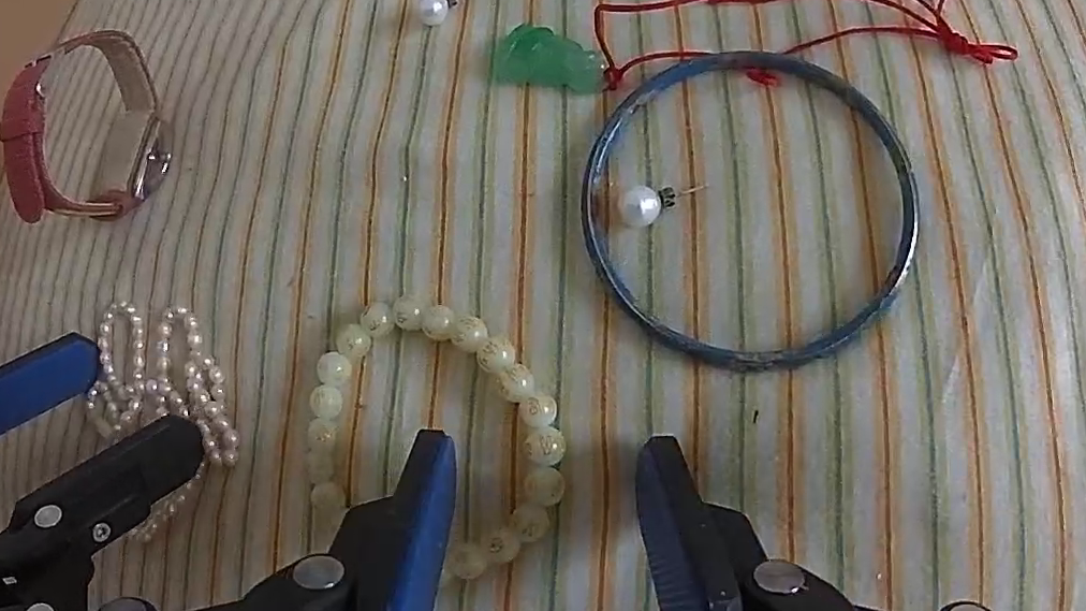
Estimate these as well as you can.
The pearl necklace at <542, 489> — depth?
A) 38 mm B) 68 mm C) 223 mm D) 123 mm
D) 123 mm
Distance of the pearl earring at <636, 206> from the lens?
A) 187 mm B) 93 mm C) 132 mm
C) 132 mm
